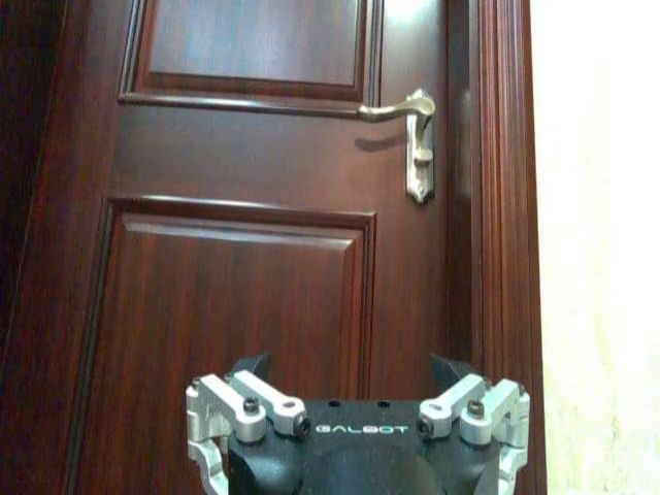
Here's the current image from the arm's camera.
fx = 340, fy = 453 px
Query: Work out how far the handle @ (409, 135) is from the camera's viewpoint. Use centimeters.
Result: 55.9 cm
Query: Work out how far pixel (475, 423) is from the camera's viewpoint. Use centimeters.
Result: 12.2 cm
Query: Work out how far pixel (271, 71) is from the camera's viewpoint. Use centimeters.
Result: 58.8 cm
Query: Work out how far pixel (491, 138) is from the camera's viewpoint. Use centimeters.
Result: 44.5 cm
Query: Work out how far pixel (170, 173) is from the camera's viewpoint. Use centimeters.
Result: 56.0 cm
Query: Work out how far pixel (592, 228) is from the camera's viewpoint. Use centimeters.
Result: 43.9 cm
